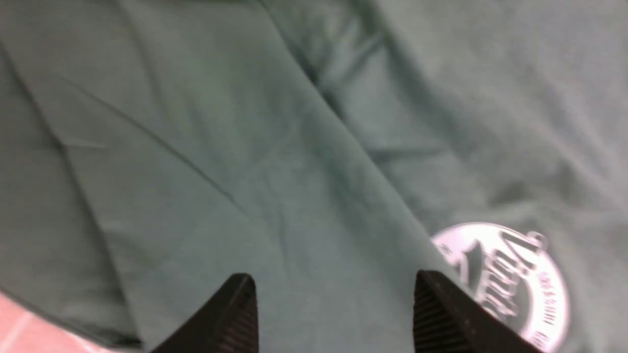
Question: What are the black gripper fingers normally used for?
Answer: Grasping and picking things up

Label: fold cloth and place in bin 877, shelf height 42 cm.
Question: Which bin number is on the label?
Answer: The label says bin 877.

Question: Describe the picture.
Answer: Two dark gripper fingers hover over a rumpled dark green cloth item with a round white print, with a pinkish surface showing at the lower left.

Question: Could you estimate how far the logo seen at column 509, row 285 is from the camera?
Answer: 9.9 in

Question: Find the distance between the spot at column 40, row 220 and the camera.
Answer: 10.9 in

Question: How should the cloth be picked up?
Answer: Pinch a fold and lift gently

